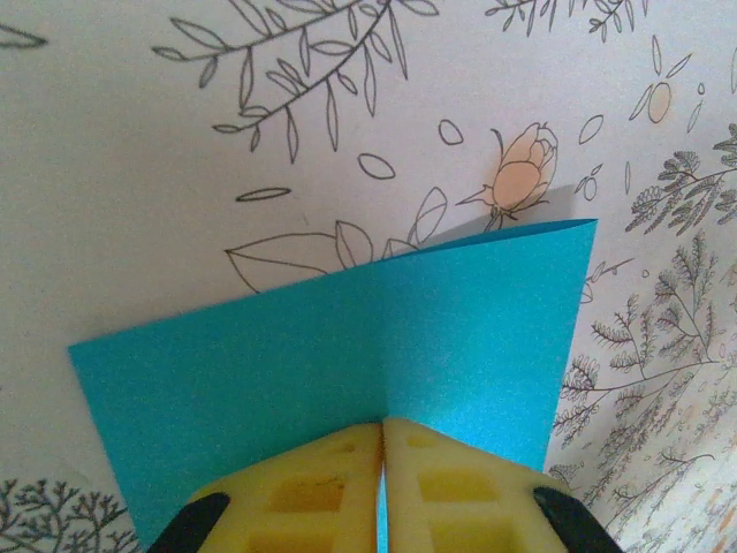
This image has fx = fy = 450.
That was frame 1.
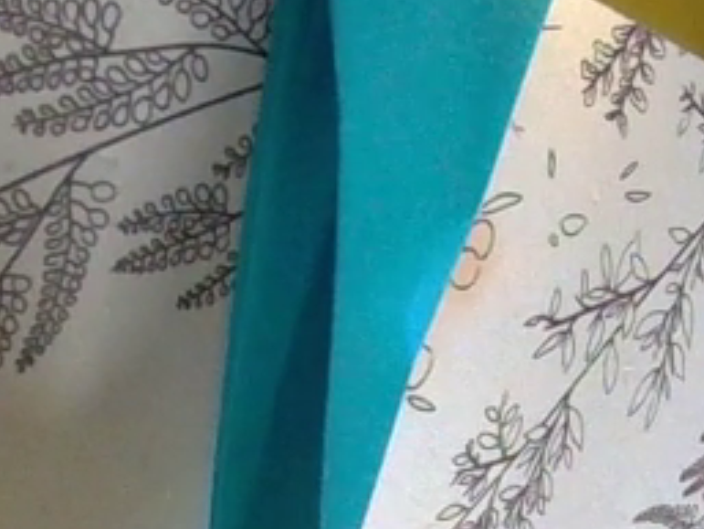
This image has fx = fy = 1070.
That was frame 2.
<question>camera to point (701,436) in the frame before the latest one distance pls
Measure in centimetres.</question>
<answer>21.4 cm</answer>
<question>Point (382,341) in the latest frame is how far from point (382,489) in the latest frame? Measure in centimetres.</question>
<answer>1.9 cm</answer>
